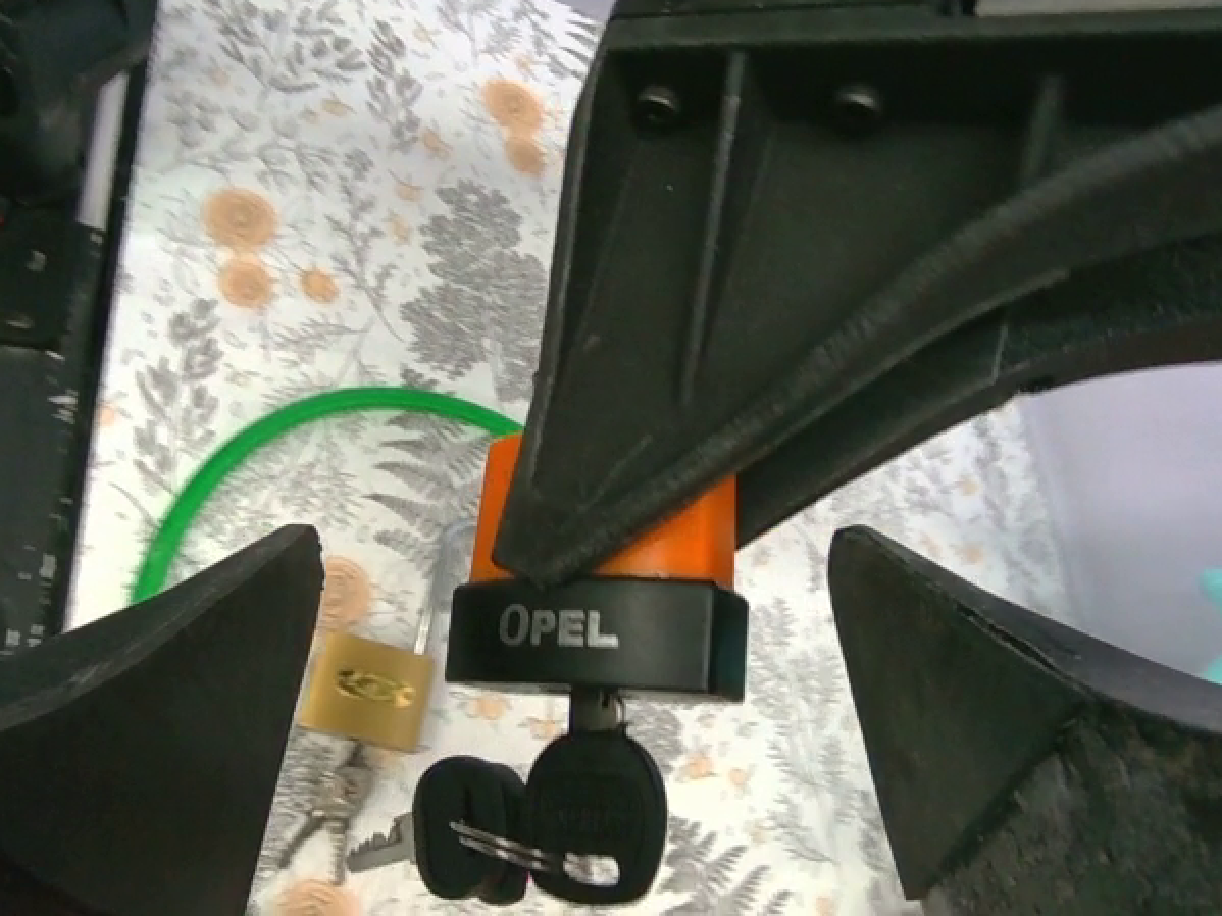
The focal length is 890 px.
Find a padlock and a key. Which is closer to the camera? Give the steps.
Padlock: pixel (370, 682), depth ≈ 41.4 cm
Key: pixel (598, 792), depth ≈ 12.5 cm
Comparison: 12.5 < 41.4
Closer: key
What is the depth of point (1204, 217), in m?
0.102
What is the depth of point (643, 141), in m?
0.135
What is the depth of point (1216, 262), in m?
0.126
